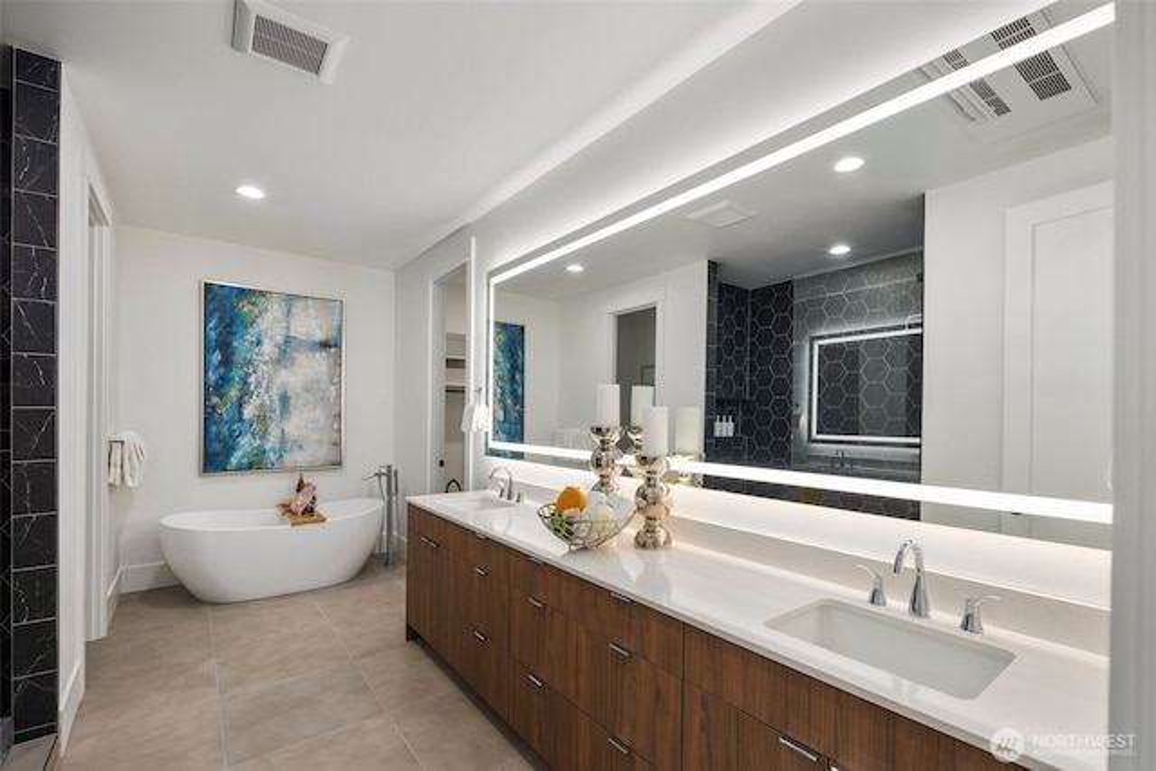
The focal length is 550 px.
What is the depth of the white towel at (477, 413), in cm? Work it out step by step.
Edges: (479, 388), (474, 433)
Actual span ≈ 28.7 cm
Span in pixels = sqrt((479 - 474)^2 + (433 - 388)^2) = 45 px
Distance = focal length * actual span / span in pixels = 550 * 28.7 / 45 = 350.8 cm
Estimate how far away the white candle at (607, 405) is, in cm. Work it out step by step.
Edges: (607, 383), (607, 428)
Actual span ≈ 19.8 cm
Span in pixels = 428 - 383 = 45 px
Distance = focal length * actual span / span in pixels = 550 * 19.8 / 45 = 242.0 cm
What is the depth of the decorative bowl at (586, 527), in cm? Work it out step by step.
Edges: (536, 513), (632, 518)
Actual span ≈ 34.5 cm
Span in pixels = sqrt((632 - 536)^2 + (518 - 513)^2) = 96 px
Distance = focal length * actual span / span in pixels = 550 * 34.5 / 96 = 197.7 cm
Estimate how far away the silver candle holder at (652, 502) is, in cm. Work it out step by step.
Edges: (652, 456), (652, 549)
Actual span ≈ 35.2 cm
Span in pixels = 549 - 456 = 93 px
Distance = focal length * actual span / span in pixels = 550 * 35.2 / 93 = 208.2 cm
